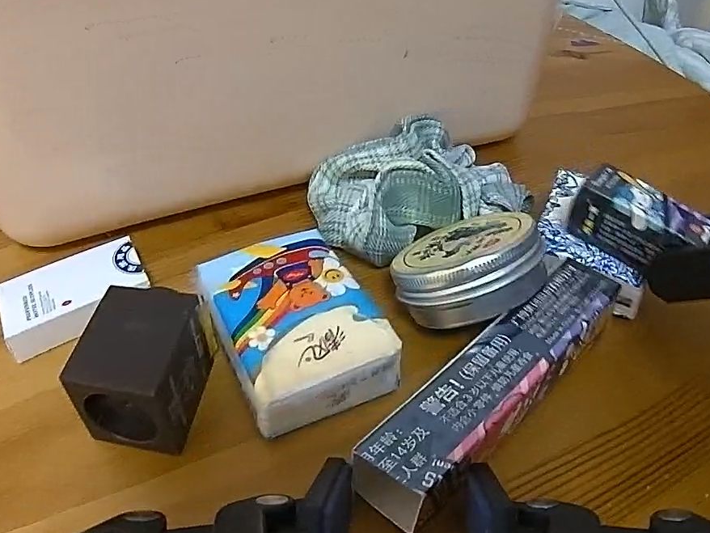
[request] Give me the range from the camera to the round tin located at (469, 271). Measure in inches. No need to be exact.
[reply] 7 inches
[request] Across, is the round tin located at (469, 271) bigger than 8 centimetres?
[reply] no
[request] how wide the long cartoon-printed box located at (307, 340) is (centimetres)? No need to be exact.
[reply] 5 centimetres
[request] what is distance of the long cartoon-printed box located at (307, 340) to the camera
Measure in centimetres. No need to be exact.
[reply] 18 centimetres
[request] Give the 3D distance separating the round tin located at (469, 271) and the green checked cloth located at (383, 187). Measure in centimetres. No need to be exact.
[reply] 5 centimetres
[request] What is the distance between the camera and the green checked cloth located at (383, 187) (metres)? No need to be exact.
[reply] 0.21 metres
